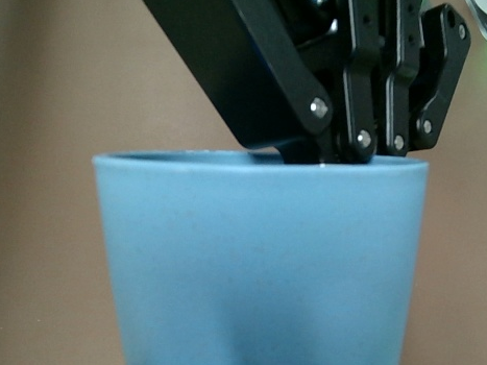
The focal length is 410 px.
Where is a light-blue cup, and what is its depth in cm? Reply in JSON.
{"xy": [262, 271], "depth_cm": 7.3}
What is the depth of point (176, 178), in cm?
6.9
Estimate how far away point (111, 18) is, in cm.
72.8
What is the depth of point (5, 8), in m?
0.715
